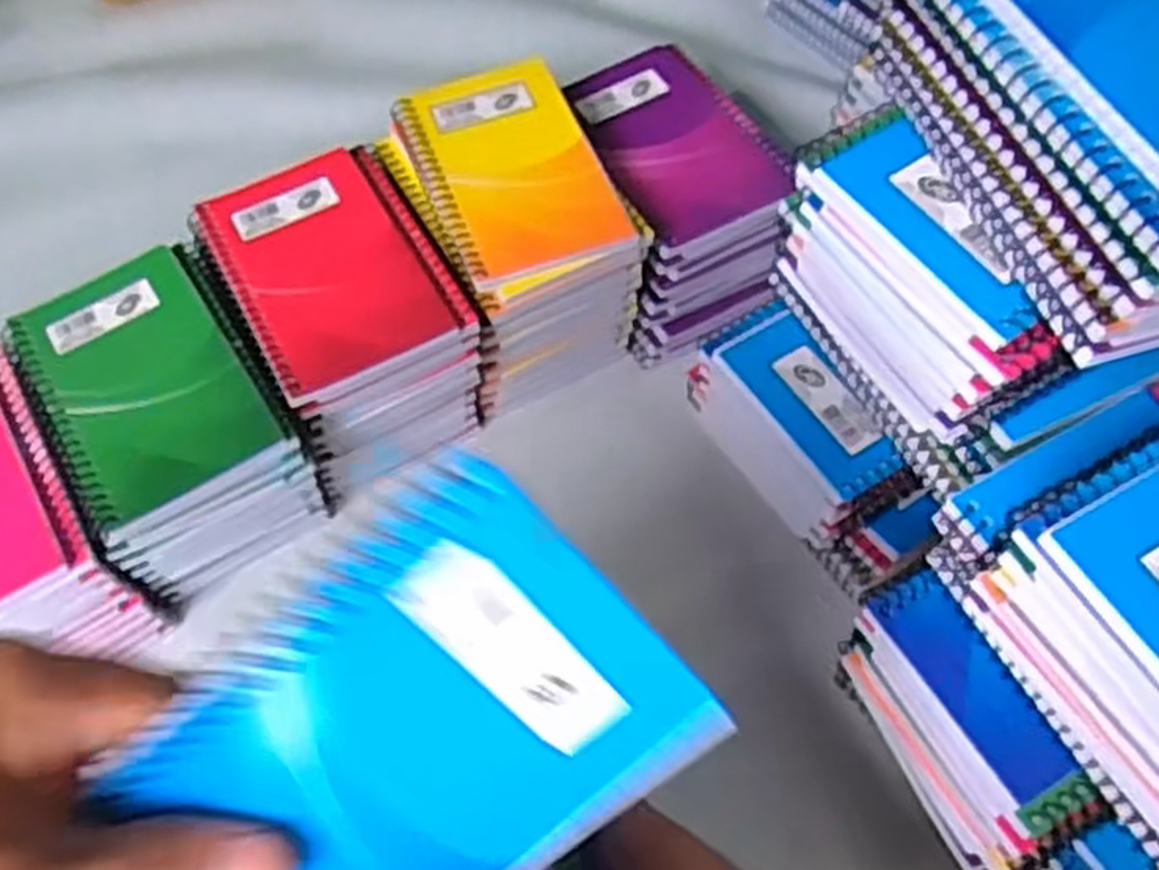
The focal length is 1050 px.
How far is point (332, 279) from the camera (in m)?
0.489
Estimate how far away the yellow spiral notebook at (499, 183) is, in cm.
51.7
